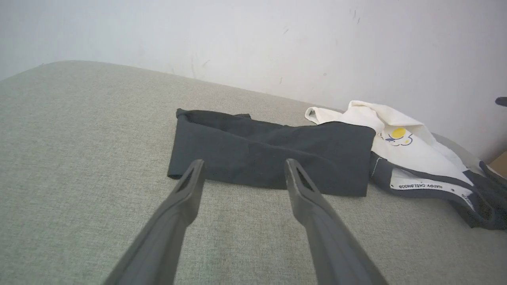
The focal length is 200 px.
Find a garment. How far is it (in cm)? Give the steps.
Location: (243, 145)
Edges: (174, 141), (368, 161)
Apparent size = sqrt((368 - 174)^2 + (161 - 141)^2) = 195 px
True size ≈ 22.5 cm
Depth = focal length * true size / apparent size = 200 * 22.5 / 195 = 23.1 cm
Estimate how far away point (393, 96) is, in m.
0.632
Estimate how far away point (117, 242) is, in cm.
14.3
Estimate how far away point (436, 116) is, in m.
0.687
